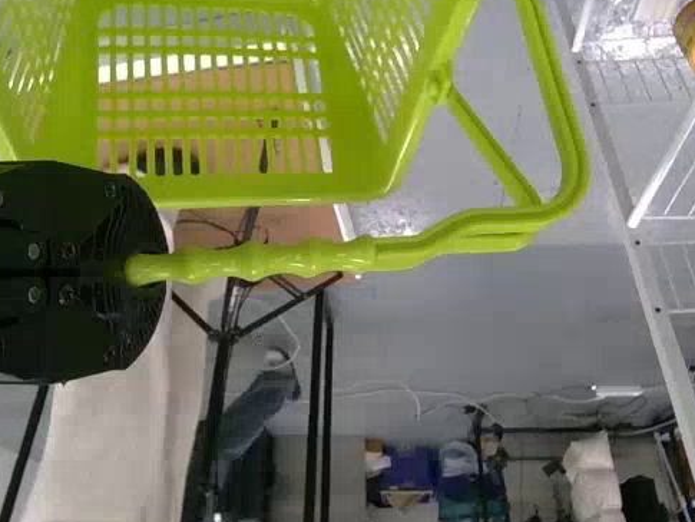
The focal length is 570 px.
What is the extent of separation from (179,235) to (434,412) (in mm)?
2015

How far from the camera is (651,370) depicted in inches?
96.75

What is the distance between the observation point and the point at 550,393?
8.880 ft

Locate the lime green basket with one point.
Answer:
[212, 191]

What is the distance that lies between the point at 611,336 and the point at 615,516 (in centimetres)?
97.8

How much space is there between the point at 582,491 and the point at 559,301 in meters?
1.22

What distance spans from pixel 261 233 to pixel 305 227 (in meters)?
0.12

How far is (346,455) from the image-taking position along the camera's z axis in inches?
136.42

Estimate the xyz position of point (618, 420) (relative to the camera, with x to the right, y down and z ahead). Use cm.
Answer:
(146.8, 86.7, 299.9)

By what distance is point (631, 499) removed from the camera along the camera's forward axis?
2.74 meters

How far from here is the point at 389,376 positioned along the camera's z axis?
8.526 ft

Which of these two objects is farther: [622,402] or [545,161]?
[622,402]

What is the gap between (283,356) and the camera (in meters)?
2.40

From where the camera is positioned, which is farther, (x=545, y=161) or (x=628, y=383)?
(x=628, y=383)

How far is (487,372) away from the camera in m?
2.51

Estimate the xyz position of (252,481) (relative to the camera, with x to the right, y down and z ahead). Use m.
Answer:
(-0.501, 1.169, 2.965)

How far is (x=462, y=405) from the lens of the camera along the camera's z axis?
2855mm
